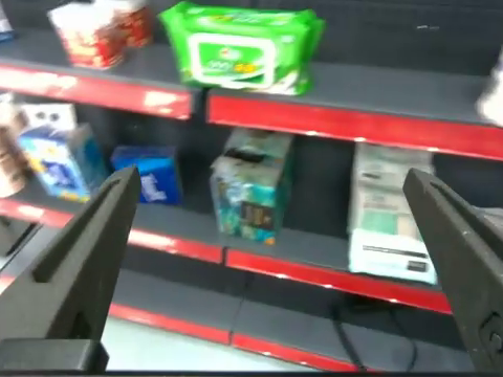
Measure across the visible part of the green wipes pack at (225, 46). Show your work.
Actual span ≈ 19.4 cm
Endpoints: (171, 43), (312, 53)
Span in the image = √((312 - 171)² + (53 - 43)²) = 141 px
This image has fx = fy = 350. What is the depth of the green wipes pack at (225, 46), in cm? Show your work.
Distance from the camera = focal length · actual span / span in the image = 350 · 19.4 / 141 = 48.2 cm
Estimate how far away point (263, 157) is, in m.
0.714
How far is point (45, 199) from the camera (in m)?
0.878
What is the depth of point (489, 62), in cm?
57.2
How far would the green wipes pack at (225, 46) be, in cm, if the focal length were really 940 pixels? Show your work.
Distance from the camera = focal length · actual span / span in the image = 940 · 19.4 / 141 = 129.3 cm
